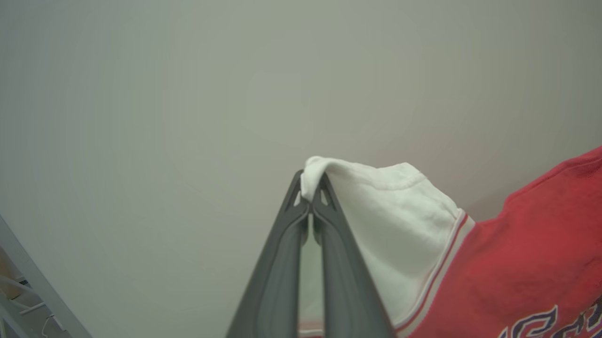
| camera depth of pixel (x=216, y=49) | 31 cm. |
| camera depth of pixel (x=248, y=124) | 33 cm. |
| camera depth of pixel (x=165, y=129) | 33 cm. |
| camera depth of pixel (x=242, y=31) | 31 cm. |
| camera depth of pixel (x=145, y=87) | 31 cm. |
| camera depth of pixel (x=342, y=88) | 34 cm. |
